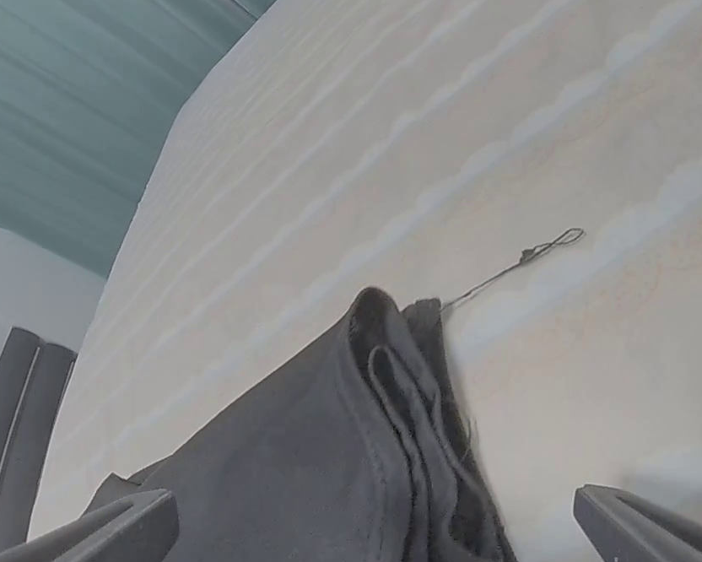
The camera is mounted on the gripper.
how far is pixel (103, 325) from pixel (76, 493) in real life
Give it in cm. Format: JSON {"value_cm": 30.4}
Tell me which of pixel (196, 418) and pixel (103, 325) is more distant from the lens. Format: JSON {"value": "pixel (103, 325)"}
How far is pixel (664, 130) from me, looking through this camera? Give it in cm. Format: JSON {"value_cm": 13.4}
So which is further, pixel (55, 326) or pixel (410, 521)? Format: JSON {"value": "pixel (55, 326)"}
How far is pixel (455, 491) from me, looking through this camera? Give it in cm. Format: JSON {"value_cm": 13.2}
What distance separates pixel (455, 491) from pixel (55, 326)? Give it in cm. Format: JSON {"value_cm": 240.3}
